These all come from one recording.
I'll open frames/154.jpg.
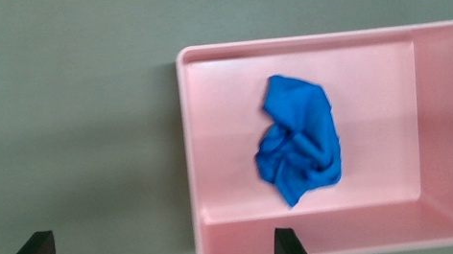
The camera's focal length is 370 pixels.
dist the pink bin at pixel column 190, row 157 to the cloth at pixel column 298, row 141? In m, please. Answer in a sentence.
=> In the real scene, the pink bin at pixel column 190, row 157 and the cloth at pixel column 298, row 141 are separated by 0.135 m, point to point.
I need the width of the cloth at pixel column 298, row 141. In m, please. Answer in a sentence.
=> A grasp on the cloth at pixel column 298, row 141 requires a jaw opening of about 0.091 m.
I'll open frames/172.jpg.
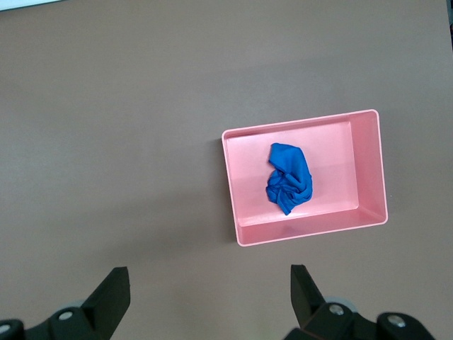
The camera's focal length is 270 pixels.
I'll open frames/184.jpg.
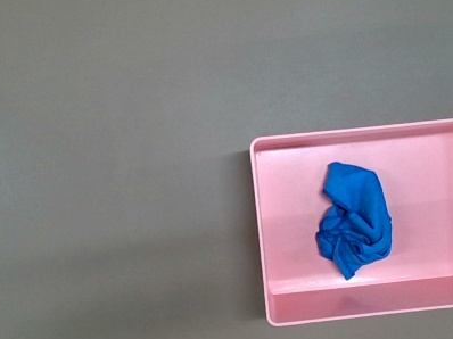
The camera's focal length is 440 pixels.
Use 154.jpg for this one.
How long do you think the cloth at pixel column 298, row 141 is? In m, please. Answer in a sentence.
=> Based on the photo, the length of the cloth at pixel column 298, row 141 is estimated at 0.158 m.
